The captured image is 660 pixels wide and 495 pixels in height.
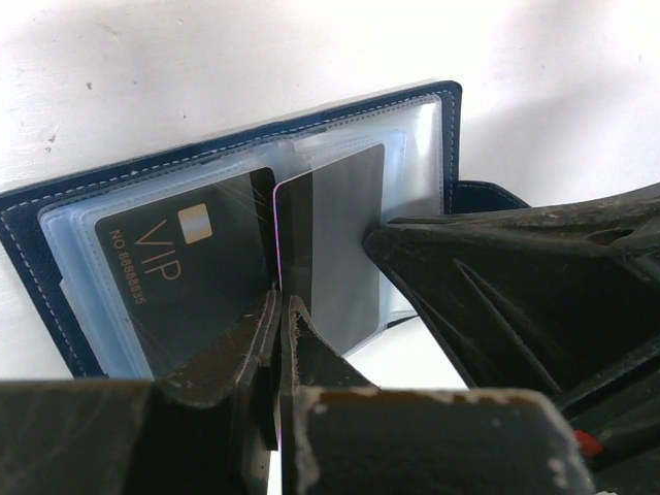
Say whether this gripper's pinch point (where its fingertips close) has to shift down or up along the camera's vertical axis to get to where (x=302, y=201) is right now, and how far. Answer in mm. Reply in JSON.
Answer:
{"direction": "up", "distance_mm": 33}

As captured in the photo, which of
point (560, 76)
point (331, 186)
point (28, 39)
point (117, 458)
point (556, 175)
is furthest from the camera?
point (556, 175)

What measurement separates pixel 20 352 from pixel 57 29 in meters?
0.094

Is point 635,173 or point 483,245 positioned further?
point 635,173

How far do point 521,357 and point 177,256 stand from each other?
0.108 m

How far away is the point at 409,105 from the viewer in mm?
165

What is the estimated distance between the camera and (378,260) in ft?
0.549

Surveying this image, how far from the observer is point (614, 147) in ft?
0.787

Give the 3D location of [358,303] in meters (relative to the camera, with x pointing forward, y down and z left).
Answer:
(0.181, 0.023, -0.011)

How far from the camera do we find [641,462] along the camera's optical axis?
0.113 meters

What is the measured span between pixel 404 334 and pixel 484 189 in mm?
79

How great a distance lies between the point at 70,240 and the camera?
11.6 cm

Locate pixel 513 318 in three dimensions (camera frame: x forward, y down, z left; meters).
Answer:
(0.139, 0.021, -0.055)

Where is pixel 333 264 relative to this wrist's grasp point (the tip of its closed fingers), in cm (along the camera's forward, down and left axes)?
(1.5, -1.2, -1.7)

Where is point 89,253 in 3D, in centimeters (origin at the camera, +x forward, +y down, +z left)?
(11.8, 0.2, 6.6)

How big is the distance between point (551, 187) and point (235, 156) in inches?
6.51

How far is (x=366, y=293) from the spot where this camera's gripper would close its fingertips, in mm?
46

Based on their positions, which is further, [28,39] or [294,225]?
[294,225]

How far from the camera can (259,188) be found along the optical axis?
0.138 m

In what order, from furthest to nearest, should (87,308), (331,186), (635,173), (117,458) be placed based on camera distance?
(635,173) → (331,186) → (87,308) → (117,458)

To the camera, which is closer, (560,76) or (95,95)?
(95,95)

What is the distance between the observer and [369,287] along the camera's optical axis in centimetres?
18.2

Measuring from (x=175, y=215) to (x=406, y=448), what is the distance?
110mm

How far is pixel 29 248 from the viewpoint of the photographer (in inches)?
4.61

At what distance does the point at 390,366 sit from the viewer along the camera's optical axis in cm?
22.5

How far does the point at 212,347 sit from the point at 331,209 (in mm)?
74

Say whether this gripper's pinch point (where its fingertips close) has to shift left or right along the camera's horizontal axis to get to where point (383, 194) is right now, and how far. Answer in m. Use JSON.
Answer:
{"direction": "right", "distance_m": 0.035}
